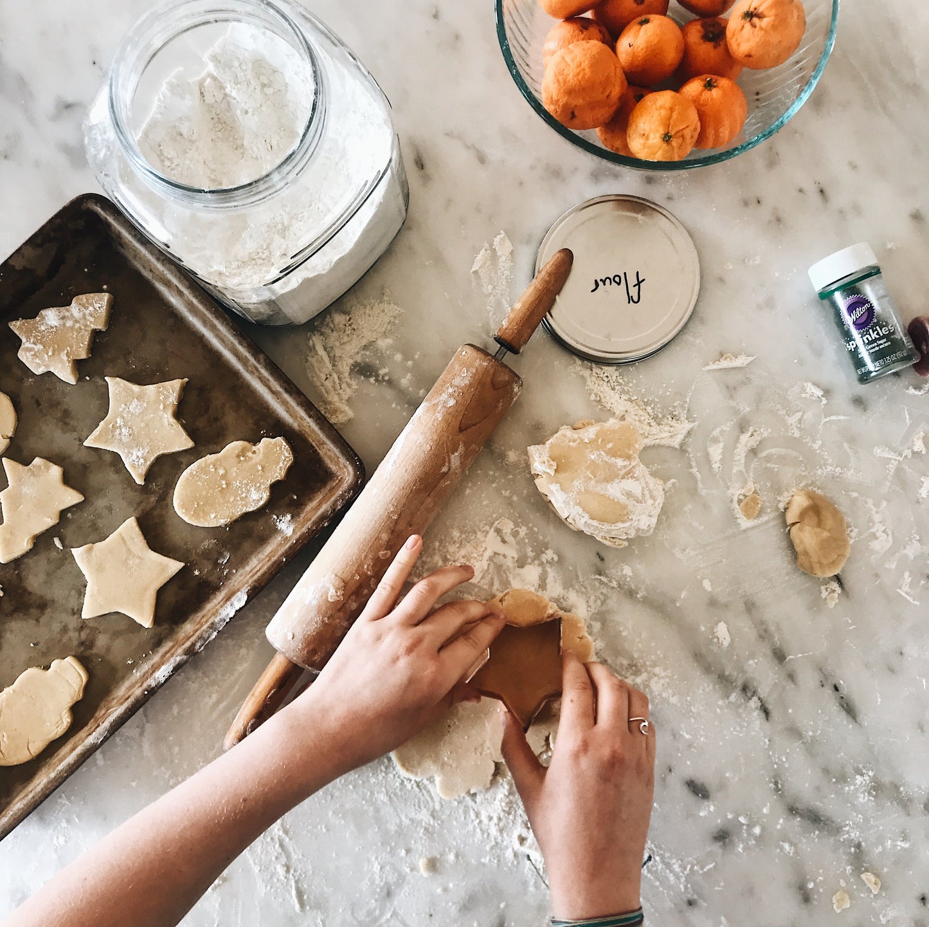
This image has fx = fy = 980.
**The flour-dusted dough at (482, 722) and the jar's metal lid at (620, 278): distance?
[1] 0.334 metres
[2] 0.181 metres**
[1] 0.334 metres

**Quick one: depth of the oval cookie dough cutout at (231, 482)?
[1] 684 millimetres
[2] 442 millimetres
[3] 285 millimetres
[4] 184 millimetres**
[1] 684 millimetres

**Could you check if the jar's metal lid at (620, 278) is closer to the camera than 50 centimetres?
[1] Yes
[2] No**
[2] No

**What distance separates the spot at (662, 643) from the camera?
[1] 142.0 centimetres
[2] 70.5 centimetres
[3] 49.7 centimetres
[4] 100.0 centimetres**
[2] 70.5 centimetres

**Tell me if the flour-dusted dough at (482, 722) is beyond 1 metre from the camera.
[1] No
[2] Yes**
[1] No

